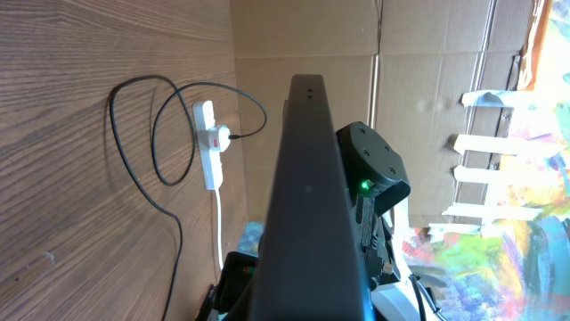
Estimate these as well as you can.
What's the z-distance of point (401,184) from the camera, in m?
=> approximately 0.224 m
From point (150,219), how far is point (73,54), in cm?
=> approximately 25.1 cm
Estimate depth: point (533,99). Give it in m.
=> approximately 0.866 m
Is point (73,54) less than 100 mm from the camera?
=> no
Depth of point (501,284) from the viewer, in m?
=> approximately 1.111 m
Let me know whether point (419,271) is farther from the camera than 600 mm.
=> yes
